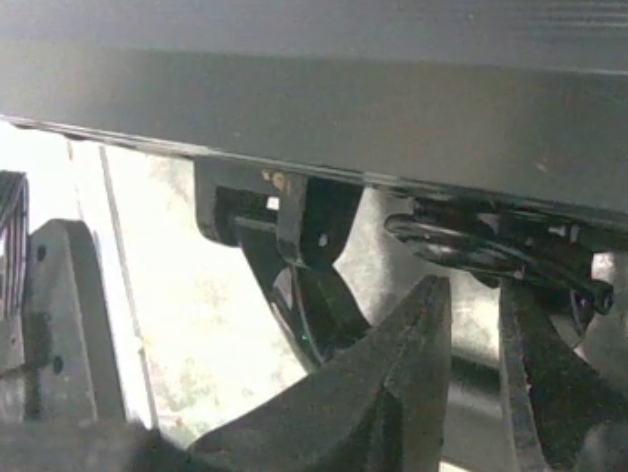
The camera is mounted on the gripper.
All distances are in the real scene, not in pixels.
[request] I'd like to know the distance between the spot at (x=292, y=146) and the spot at (x=17, y=226).
[reply] 209 mm
[request] Is the spot at (x=292, y=146) nearer the camera than the spot at (x=17, y=226), or is it the reverse?
[reply] The spot at (x=292, y=146)
[request] In this photo, does the spot at (x=525, y=323) lie less than 60 mm from the point the shot was taken from? True or false?
[reply] False
[request] Guess how far the spot at (x=412, y=99) is from the lens.
[reply] 85 mm
